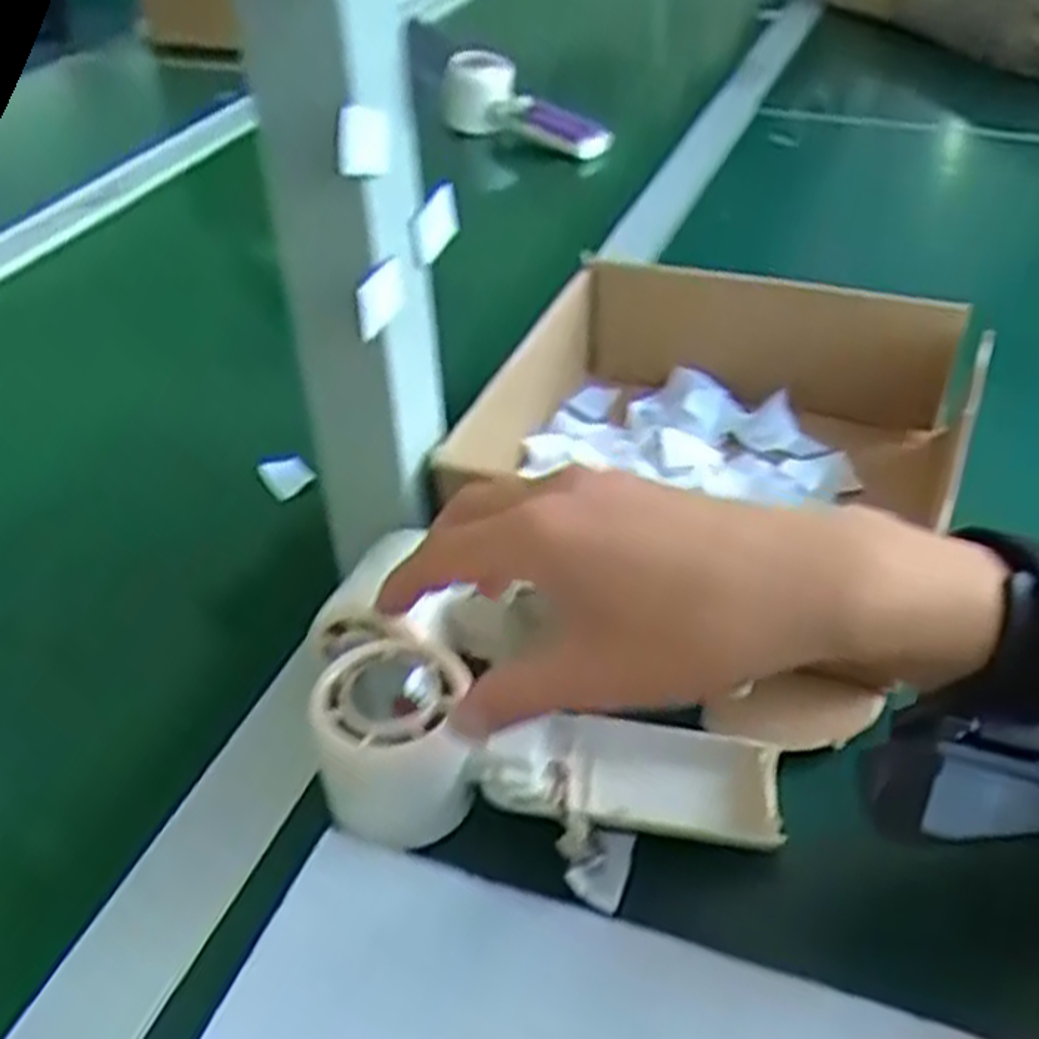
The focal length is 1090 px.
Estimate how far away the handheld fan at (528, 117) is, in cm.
95.9
